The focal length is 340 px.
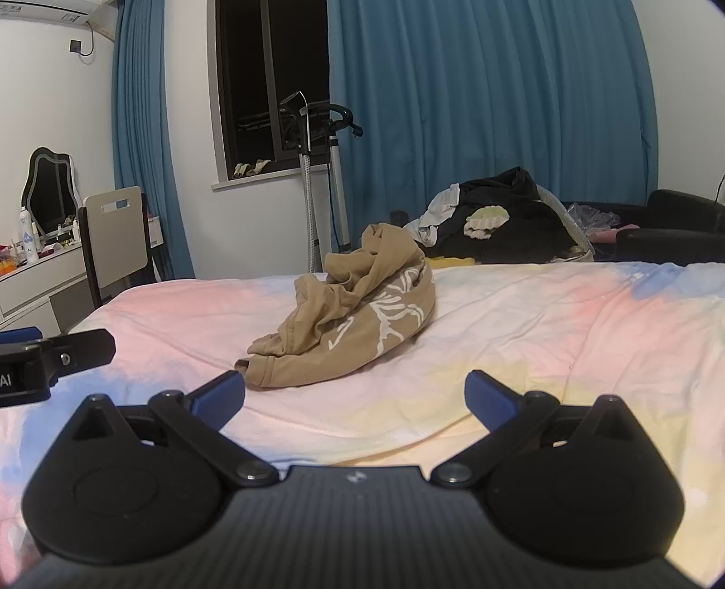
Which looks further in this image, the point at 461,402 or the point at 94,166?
the point at 94,166

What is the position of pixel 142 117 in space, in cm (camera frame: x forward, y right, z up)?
(145.4, -121.5, 100.4)

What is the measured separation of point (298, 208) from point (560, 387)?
5.033 feet

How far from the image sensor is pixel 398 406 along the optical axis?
294mm

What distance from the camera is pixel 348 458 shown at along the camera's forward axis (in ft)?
0.764

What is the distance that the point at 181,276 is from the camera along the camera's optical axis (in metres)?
1.796

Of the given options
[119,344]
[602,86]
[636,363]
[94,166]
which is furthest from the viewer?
[94,166]

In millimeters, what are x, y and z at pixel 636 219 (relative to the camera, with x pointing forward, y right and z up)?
(1182, 1368, 357)

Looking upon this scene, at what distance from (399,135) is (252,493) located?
1.551 meters

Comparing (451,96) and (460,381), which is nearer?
(460,381)

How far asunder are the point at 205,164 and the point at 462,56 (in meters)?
1.426

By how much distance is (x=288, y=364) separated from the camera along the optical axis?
1.097ft

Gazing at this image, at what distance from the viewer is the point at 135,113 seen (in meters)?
1.447

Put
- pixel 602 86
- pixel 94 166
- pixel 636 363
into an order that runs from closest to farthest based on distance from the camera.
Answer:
pixel 636 363 < pixel 602 86 < pixel 94 166

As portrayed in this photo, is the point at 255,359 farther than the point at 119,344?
No

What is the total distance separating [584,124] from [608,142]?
0.169 metres

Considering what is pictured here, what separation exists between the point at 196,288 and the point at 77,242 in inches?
43.65

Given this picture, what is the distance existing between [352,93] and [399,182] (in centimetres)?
46.9

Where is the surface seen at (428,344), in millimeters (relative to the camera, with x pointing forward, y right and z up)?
(393, 88, -61)

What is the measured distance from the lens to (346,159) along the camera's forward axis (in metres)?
1.403

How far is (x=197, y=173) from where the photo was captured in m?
1.647

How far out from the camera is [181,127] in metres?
1.558

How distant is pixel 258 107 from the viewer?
160.1cm
